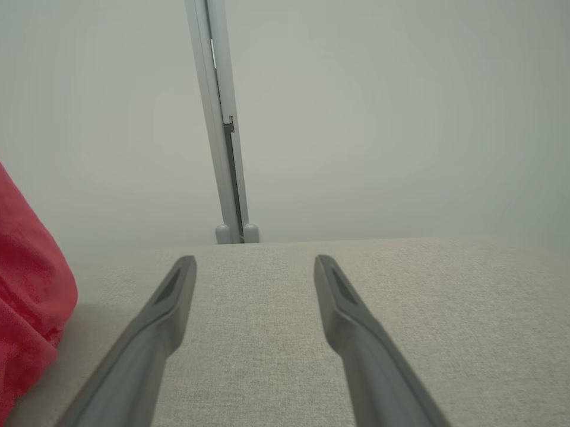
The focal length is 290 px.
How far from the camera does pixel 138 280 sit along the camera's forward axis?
0.345 metres

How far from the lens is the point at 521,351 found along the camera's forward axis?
24.6 cm

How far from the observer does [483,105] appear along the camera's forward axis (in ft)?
2.070

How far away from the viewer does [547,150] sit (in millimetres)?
668

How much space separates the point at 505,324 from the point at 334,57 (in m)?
0.519

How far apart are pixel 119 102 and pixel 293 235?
0.509 metres

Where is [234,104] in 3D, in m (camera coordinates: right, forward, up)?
(-0.107, 0.629, 0.229)

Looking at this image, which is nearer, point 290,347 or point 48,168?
point 290,347

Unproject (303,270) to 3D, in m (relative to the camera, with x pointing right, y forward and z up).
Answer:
(0.022, 0.358, -0.070)

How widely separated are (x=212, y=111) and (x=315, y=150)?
0.241 metres

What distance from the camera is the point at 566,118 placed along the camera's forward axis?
0.639 meters

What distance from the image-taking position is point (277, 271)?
0.356m

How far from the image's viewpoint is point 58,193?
70.7cm

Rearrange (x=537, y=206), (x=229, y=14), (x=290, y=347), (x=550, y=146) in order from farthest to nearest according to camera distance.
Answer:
1. (x=537, y=206)
2. (x=550, y=146)
3. (x=229, y=14)
4. (x=290, y=347)

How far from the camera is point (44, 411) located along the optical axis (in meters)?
0.190

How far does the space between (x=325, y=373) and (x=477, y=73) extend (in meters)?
0.636

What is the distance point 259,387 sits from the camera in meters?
0.213

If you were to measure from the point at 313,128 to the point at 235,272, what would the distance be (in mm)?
407

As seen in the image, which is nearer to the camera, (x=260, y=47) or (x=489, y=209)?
(x=260, y=47)

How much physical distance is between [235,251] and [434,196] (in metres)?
0.522

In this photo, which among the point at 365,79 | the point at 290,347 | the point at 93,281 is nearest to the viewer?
the point at 290,347

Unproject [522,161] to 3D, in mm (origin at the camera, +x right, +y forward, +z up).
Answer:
(504, 680, 110)
